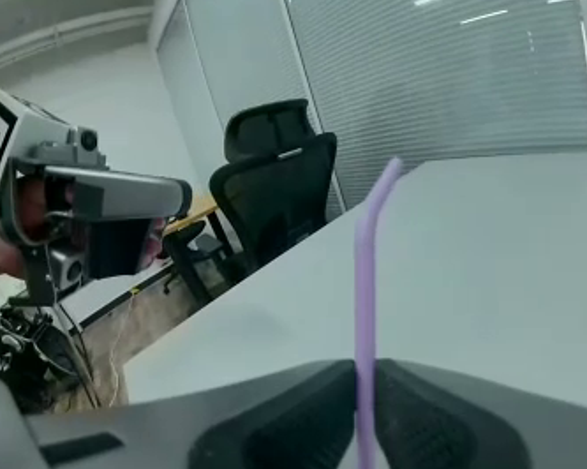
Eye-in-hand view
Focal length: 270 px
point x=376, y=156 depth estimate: 40.9 inches
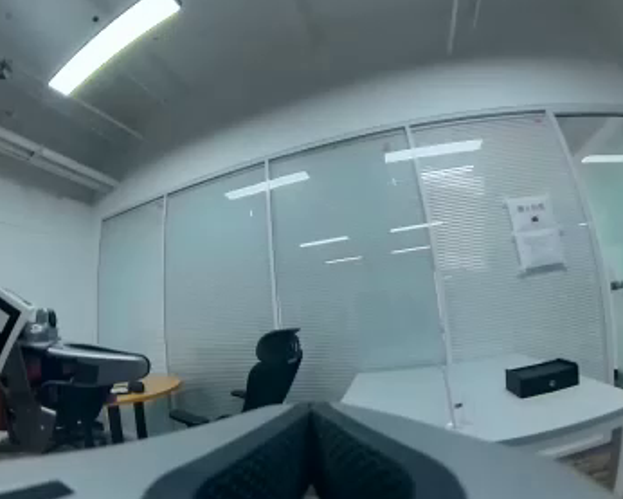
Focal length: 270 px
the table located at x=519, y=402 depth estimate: 27.4 inches
